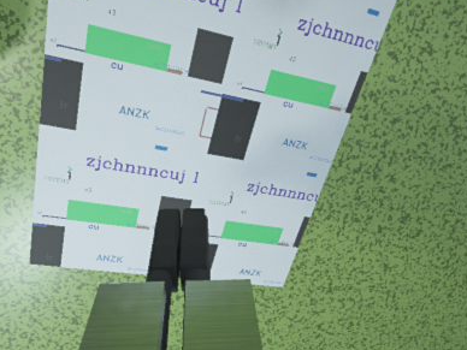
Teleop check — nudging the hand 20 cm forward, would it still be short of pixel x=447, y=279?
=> No.
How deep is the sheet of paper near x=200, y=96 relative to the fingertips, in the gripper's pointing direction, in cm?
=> 11.3 cm.
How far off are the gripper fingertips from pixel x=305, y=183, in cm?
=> 15.7 cm.
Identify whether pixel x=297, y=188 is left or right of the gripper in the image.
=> Right.
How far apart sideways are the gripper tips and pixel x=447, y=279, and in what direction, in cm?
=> 24.9 cm to the right.
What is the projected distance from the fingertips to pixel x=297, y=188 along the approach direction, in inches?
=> 4.5 in.
